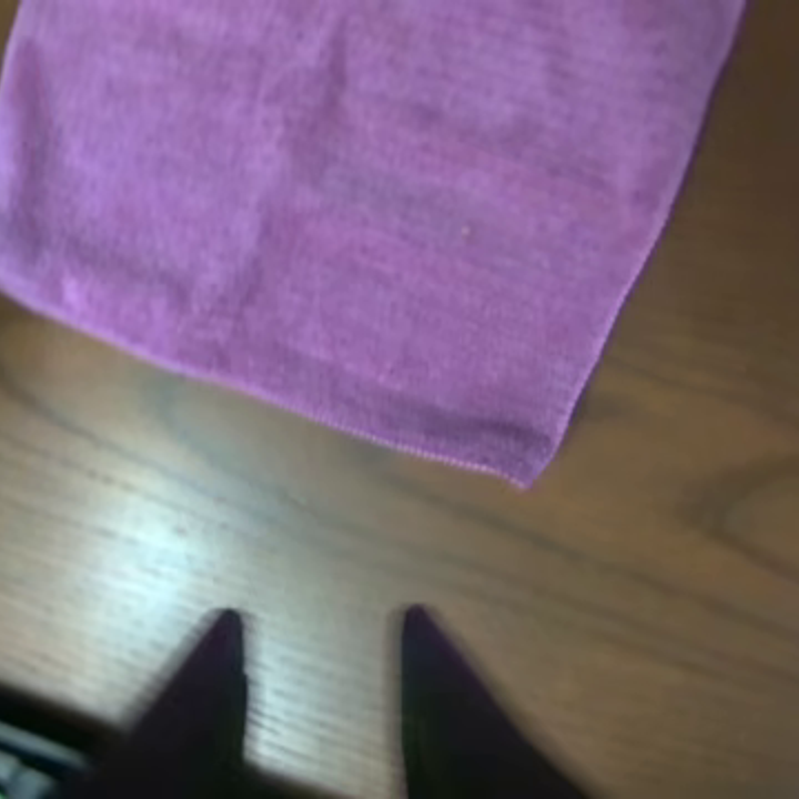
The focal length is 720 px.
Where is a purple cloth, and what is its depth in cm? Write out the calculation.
Position in the image: (327, 196)
Edges: (11, 42), (649, 250)
Apparent size = √((649 - 11)² + (250 - 42)²) = 671 px
Real size ≈ 29.0 cm
Depth = focal length · real size / apparent size = 720 · 29.0 / 671 = 31.1 cm
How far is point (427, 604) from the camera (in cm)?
30.7
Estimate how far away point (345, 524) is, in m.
0.31
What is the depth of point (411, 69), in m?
0.29
